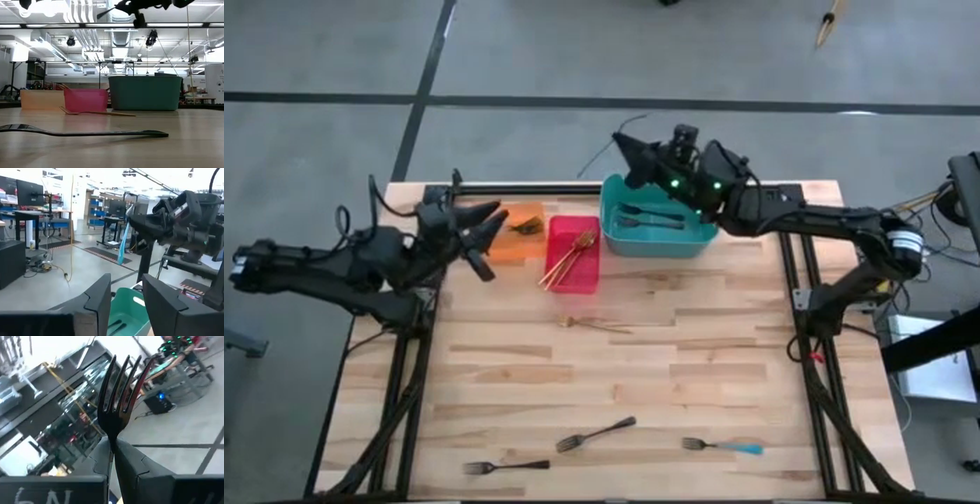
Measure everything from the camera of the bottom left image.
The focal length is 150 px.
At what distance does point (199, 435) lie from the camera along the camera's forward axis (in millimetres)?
2180

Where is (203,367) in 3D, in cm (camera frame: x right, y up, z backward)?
(187.2, 108.3, -325.4)

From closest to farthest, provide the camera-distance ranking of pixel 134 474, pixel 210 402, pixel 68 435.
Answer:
pixel 134 474, pixel 210 402, pixel 68 435

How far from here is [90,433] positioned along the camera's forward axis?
170.27 inches

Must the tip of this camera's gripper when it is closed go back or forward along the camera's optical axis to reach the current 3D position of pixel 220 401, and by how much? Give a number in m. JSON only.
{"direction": "forward", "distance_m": 2.403}

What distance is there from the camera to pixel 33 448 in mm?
3449

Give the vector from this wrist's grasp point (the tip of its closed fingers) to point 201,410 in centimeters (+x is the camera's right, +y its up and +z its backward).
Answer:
(150.3, 18.8, -256.9)

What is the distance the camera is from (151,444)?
2.867m

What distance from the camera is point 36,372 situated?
3.912 metres

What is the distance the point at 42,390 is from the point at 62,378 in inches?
26.29

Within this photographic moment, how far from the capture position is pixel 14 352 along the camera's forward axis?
280.3cm

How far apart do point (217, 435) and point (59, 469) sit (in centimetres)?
201.6

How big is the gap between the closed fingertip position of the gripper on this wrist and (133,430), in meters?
4.078

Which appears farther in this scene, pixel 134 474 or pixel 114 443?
pixel 114 443

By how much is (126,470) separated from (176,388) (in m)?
3.986

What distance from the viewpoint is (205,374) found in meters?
3.304

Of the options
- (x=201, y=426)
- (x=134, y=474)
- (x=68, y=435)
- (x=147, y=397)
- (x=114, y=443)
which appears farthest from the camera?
(x=68, y=435)

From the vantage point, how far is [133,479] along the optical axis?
0.067 metres

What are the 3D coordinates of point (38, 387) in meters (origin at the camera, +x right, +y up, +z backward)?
(-2.057, 0.908, -4.079)

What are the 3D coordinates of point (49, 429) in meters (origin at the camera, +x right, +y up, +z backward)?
(-1.700, -0.245, -3.986)

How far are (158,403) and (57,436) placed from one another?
270.1cm

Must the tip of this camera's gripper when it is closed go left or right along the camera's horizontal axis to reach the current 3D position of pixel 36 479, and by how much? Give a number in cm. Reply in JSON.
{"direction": "left", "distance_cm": 1.9}

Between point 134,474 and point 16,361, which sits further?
point 16,361

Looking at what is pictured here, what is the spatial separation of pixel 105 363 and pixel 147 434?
8.768 feet

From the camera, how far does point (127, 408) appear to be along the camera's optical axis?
9.9cm

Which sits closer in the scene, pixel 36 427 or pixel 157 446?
pixel 157 446

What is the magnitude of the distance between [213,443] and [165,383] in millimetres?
1932
